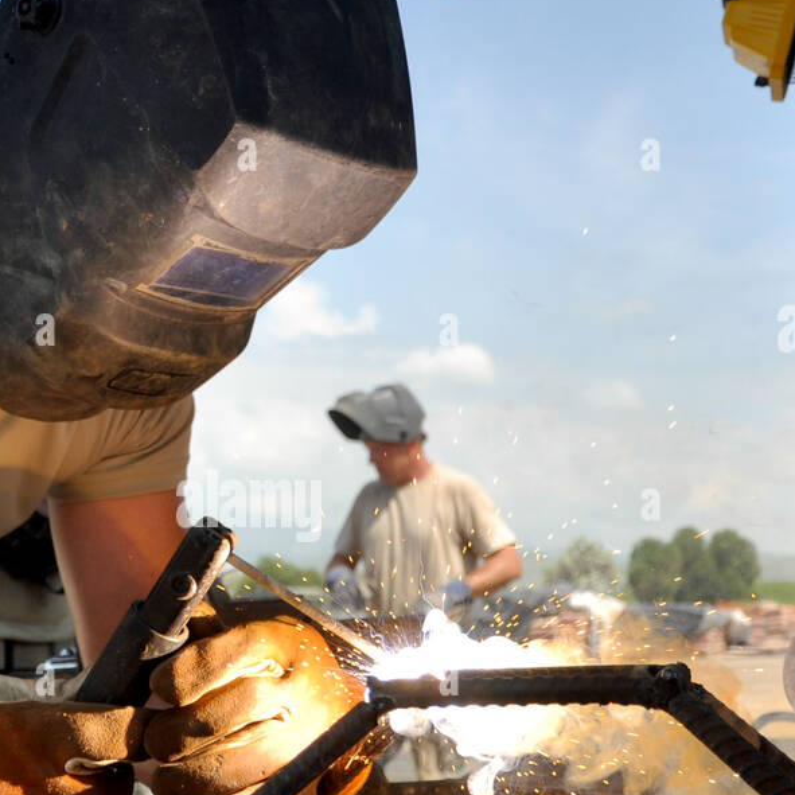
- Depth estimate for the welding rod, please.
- ~1.60 m
